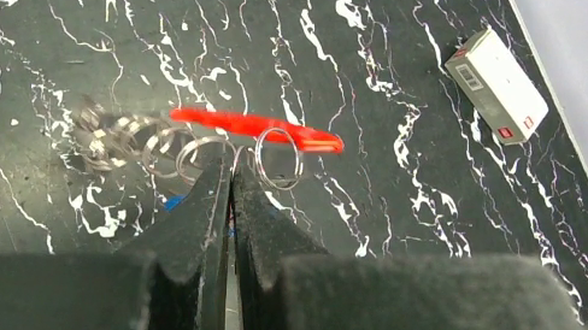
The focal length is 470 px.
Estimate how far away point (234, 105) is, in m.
0.41
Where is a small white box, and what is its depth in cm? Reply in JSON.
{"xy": [484, 69], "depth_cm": 48.7}
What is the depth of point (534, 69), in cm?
56.6
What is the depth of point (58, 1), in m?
0.37
